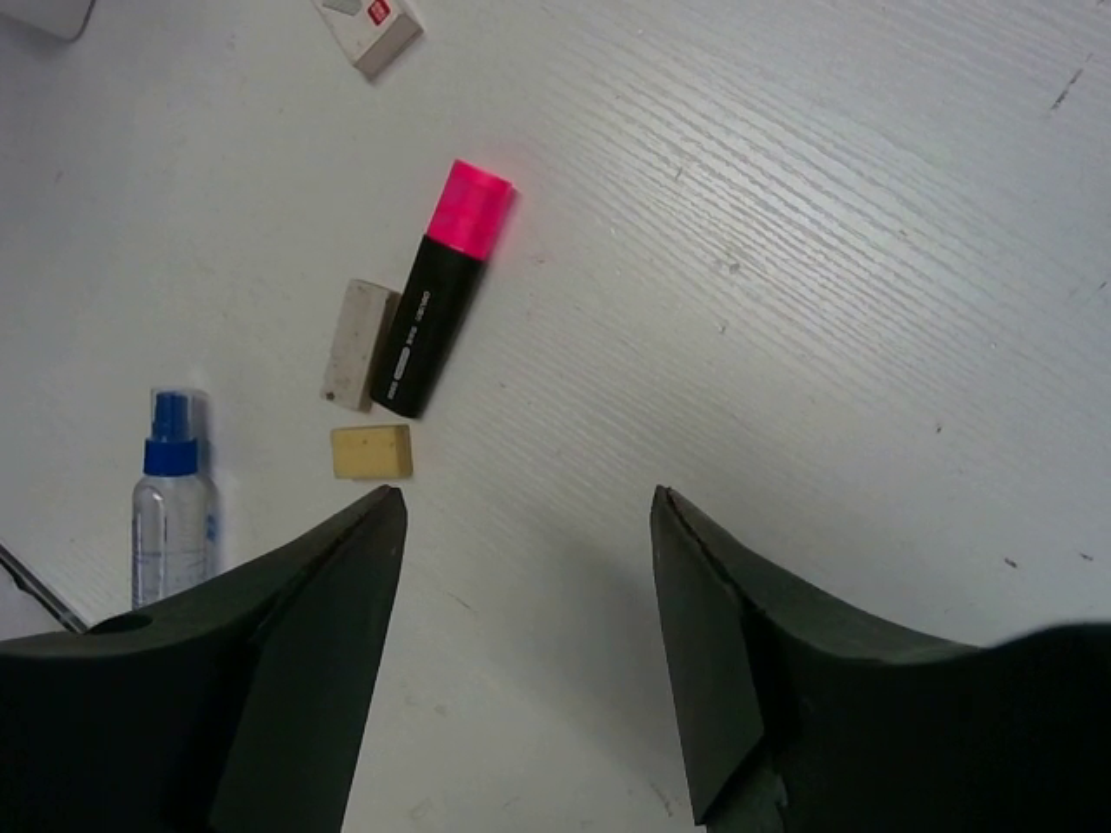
### Is the width of the red-pink cap located at column 476, row 198 above 0.01 m?
yep

### How long would the white eraser located at column 368, row 302 be if I held it up to a ruler?
My estimate is 0.053 m.

### Can you estimate how far the white eraser located at column 368, row 302 is from the red-pink cap located at column 476, row 198?
My estimate is 0.064 m.

